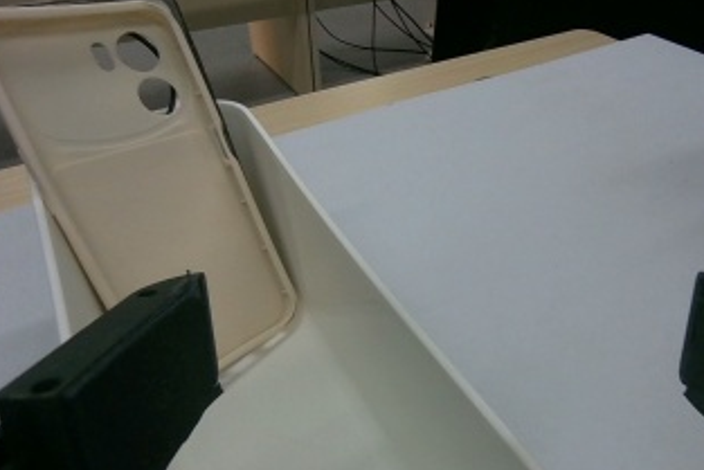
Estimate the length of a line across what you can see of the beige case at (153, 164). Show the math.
Physical size ≈ 8.3 cm
Opposite edges: (53, 215), (224, 129)
Apparent size = √((224 - 53)² + (215 - 129)²) = 191 px
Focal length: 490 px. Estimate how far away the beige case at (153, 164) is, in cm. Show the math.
Distance = focal length · physical size / apparent size = 490 · 8.3 / 191 = 21.3 cm
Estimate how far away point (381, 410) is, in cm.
21.2
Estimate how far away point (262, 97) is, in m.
1.834
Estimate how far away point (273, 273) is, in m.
0.260
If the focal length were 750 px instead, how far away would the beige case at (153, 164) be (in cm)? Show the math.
Distance = focal length · physical size / apparent size = 750 · 8.3 / 191 = 32.6 cm
